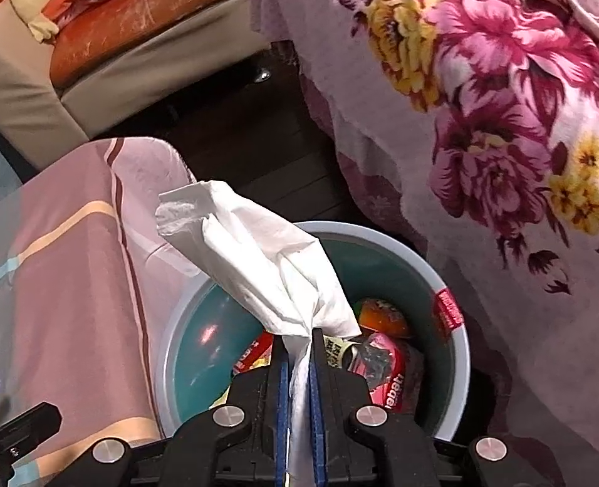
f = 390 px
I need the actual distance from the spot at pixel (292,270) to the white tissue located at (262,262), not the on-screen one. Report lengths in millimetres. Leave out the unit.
10
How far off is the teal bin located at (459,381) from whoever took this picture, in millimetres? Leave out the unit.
226
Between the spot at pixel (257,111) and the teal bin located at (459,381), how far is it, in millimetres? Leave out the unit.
1099
